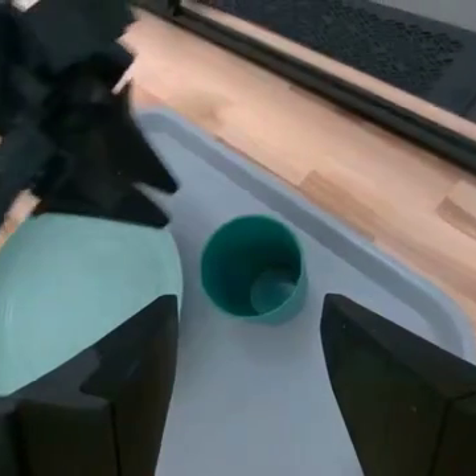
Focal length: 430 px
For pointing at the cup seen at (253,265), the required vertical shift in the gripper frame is down.
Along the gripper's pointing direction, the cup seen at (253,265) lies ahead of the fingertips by 27 cm.
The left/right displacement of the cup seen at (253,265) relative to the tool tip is 3 cm right.
